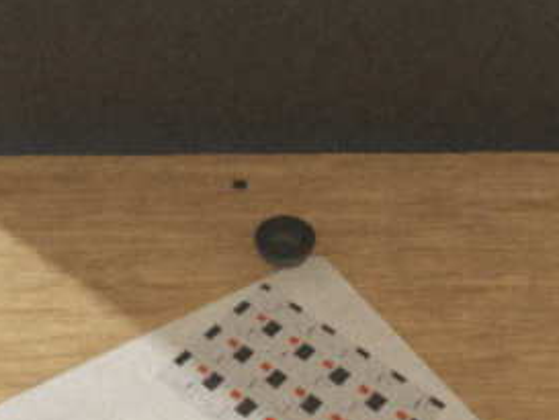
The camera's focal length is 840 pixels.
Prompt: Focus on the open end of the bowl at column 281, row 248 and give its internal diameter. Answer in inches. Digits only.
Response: 3

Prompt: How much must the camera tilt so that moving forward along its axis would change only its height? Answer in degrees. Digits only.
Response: 46

